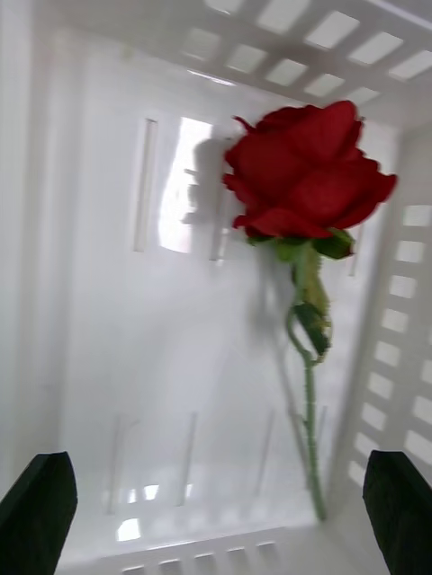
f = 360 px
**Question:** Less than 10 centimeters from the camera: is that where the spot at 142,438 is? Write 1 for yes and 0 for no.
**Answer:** 0

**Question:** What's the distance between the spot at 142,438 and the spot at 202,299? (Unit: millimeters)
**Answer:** 100 millimeters

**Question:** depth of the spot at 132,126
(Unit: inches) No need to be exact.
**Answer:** 8 inches

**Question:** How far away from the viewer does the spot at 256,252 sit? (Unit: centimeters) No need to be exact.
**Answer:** 23 centimeters

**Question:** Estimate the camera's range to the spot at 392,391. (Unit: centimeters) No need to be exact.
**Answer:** 25 centimeters

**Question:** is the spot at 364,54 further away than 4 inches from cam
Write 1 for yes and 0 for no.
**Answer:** 1

